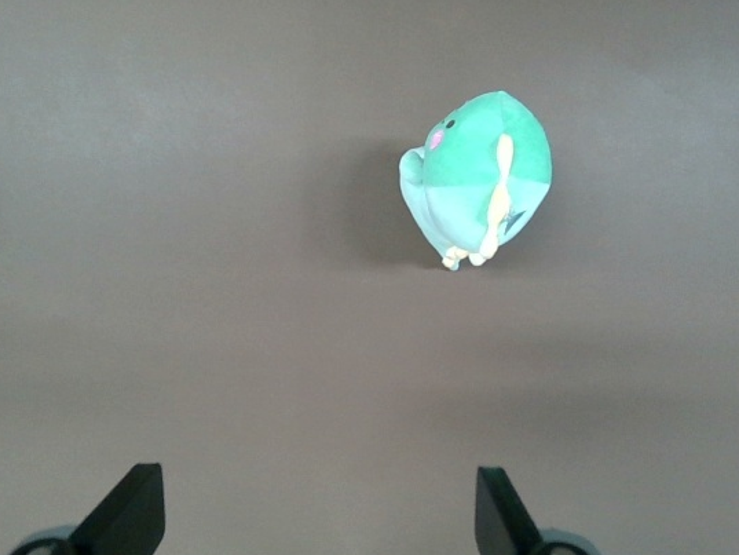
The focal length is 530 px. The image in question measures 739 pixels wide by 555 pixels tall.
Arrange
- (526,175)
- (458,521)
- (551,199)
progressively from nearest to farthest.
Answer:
(526,175) → (551,199) → (458,521)

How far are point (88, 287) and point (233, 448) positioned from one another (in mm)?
243

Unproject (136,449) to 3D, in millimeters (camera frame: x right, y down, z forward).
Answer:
(-269, 199, 605)

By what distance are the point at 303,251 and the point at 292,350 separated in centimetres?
11.2

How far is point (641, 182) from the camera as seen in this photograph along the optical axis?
58.9cm

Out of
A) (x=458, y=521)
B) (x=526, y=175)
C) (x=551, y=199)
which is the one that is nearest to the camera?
(x=526, y=175)

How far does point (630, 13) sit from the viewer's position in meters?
0.567

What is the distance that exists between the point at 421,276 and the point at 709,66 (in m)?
0.380

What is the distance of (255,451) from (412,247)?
295mm

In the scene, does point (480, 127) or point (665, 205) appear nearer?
point (480, 127)

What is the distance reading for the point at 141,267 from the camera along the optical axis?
0.582m

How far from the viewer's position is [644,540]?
637 millimetres

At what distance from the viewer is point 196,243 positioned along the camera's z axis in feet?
1.906

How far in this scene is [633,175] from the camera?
588 millimetres

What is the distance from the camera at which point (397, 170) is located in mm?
579

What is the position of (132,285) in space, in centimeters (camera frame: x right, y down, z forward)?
(-26.3, 0.9, 58.4)

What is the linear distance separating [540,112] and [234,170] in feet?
1.097

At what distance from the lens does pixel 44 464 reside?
0.604 metres

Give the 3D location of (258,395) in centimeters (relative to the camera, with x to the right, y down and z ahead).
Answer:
(-12.7, 13.5, 60.2)

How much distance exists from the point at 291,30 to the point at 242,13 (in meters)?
0.053

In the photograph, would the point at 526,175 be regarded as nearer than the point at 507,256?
Yes

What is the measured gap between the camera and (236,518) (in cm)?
61.9

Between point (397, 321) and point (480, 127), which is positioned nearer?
point (480, 127)
